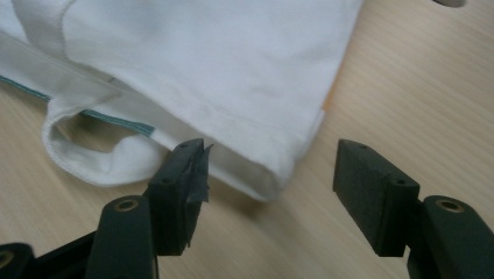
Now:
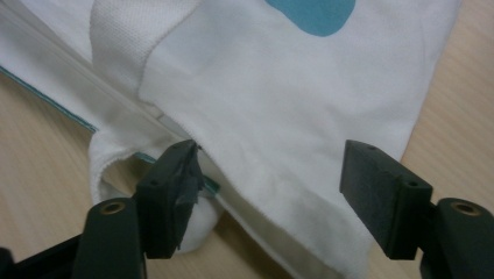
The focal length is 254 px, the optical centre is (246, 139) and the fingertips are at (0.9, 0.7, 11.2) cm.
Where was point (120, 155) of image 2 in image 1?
[66, 112]
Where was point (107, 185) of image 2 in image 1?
[59, 138]
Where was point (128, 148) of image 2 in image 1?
[74, 107]
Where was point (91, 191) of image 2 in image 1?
[43, 143]
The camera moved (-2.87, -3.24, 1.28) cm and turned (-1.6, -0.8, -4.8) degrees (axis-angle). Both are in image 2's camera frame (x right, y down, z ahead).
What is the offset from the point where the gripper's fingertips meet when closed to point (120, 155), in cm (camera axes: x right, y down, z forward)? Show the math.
Match in image 1: (66, 112)
Lens distortion: small
Without the rotation = (66, 112) rotated by (1.6, 0.8, 4.8) degrees = (74, 90)
Shift in y = 90 − 155 = -65 px
Pixels from centre = 90 − 139 = -49 px
Depth = (focal length × move down − pixels from centre × move ahead) ÷ shift = (254 × (-3.24) − (-49) × 1.28) ÷ (-65) = (-822.96 − (-62.72)) ÷ (-65) = -760.24 ÷ (-65) = 11.7 cm
Right of the camera = (x − centre x) × depth ÷ focal length = (120 − 246) × 11.7 ÷ 254 = -5.8 cm
Down from the camera = (y − centre y) × depth ÷ focal length = (155 − 139) × 11.7 ÷ 254 = 0.7 cm
Offset = (right, down, depth) − fingertips = (-5.8, 0.7, 11.7) − (0.9, 0.7, 11.2) = (-6.7, 0.0, 0.5) cm
Would closing now pinch that exact spot? no
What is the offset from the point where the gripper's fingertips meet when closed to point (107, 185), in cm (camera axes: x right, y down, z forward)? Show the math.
Match in image 1: (59, 138)
Lens distortion: small
Without the rotation = (59, 138) rotated by (1.6, 0.8, 4.8) degrees = (65, 116)
Shift in y = 116 − 185 = -69 px
Pixels from centre = 116 − 139 = -23 px
Depth = (focal length × move down − pixels from centre × move ahead) ÷ shift = (254 × (-3.24) − (-23) × 1.28) ÷ (-69) = (-822.96 − (-29.44)) ÷ (-69) = -793.52 ÷ (-69) = 11.5 cm
Right of the camera = (x − centre x) × depth ÷ focal length = (107 − 246) × 11.5 ÷ 254 = -6.3 cm
Down from the camera = (y − centre y) × depth ÷ focal length = (185 − 139) × 11.5 ÷ 254 = 2.1 cm
Offset = (right, down, depth) − fingertips = (-6.3, 2.1, 11.5) − (0.9, 0.7, 11.2) = (-7.2, 1.4, 0.3) cm
Would closing now pinch that exact spot? no
